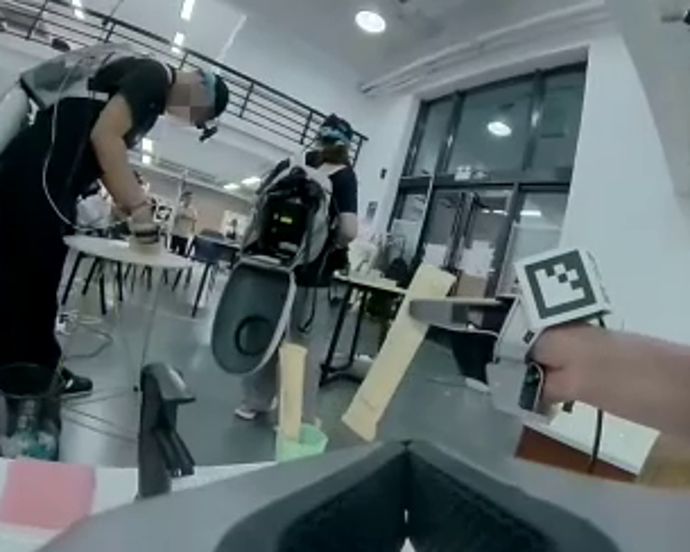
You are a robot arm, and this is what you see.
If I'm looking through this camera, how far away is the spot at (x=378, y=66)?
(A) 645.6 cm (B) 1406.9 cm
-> A
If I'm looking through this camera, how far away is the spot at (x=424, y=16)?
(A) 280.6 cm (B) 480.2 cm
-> B
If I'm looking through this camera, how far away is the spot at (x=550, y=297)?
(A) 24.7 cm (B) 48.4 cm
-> A
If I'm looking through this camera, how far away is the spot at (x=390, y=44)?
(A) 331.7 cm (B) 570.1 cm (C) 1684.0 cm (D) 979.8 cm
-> B
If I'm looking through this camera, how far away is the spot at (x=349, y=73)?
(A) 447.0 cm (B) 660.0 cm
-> B
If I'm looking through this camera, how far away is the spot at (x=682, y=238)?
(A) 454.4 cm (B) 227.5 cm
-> B
